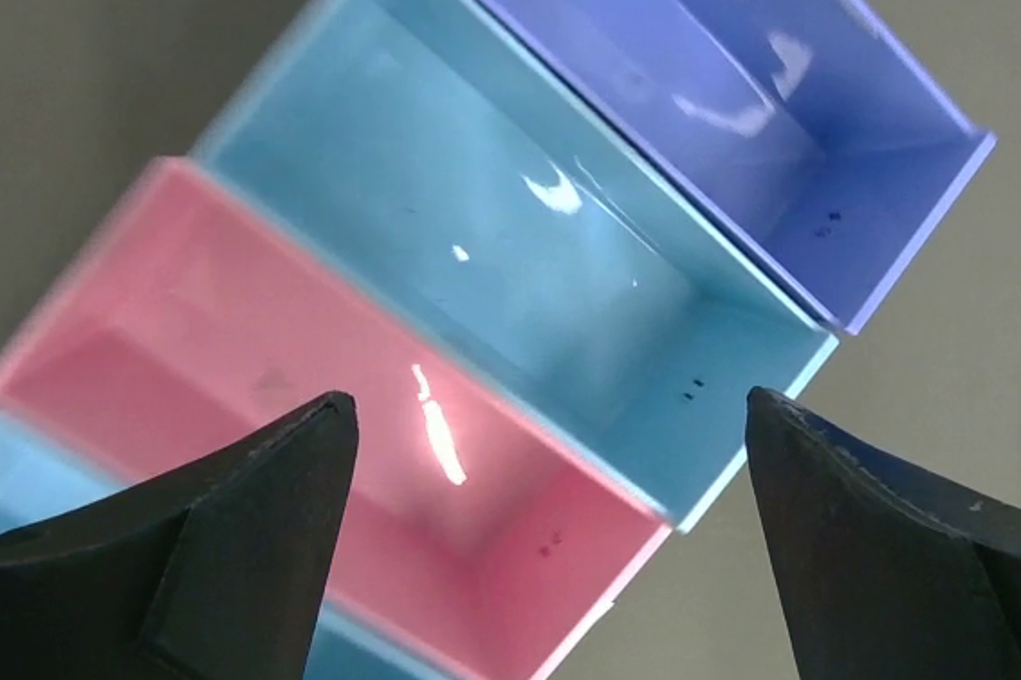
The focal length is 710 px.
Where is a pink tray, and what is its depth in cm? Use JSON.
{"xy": [192, 323], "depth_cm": 23.7}
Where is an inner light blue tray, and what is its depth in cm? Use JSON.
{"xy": [399, 132], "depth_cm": 23.9}
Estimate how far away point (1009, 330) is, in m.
0.315
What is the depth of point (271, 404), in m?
0.248
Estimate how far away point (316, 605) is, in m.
0.126
